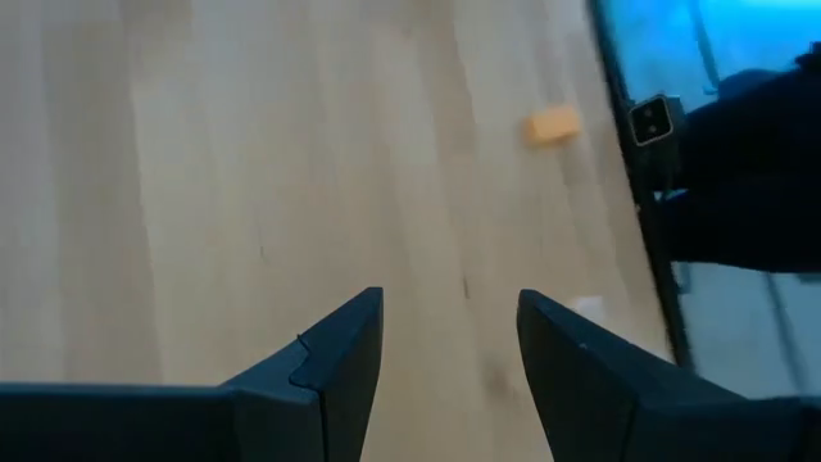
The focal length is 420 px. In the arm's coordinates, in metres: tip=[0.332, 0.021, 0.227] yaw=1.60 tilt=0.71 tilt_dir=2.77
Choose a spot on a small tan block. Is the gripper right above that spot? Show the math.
Small tan block: pixel (552, 126)
Where the gripper would land: (332, 343)
Error right in the picture ~ 0.208 m
Error up in the picture ~ 0.218 m
Picture right, in the arm's axes = (cos(yaw), sin(yaw)) = (cos(1.60), sin(1.60)) = (-0.029, 1.000)
Picture up, in the arm's axes = (-sin(yaw), cos(yaw)) = (-1.000, -0.029)
Move = error right * picture right + error up * picture up = 0.208 * (-0.029, 1.000) + 0.218 * (-1.000, -0.029) = (-0.224, 0.202) m
Goal = tip + move = (0.332, 0.021) + (-0.224, 0.202) = (0.108, 0.223) m
Length of the move = sqrt((-0.224)**2 + 0.202**2) = 0.302 m
Lined up (within 0.02 m)? 0.302 >= 0.02, so no
